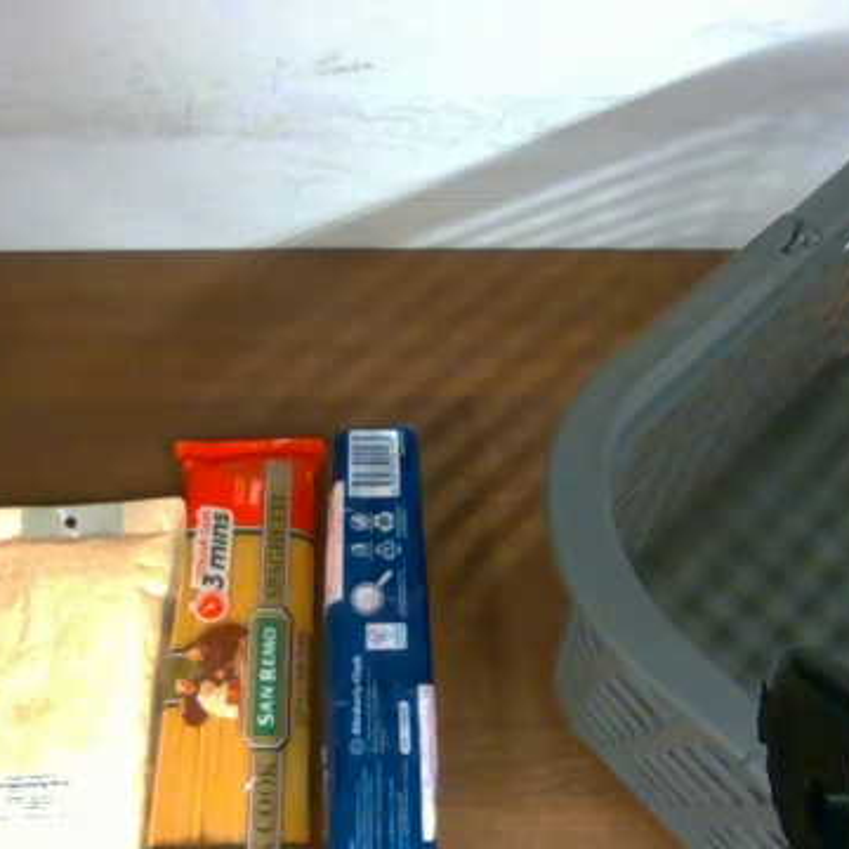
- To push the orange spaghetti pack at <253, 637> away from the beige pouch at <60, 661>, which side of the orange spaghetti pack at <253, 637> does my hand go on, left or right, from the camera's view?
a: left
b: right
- a
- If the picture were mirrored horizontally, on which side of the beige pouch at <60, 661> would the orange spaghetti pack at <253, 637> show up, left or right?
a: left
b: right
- a
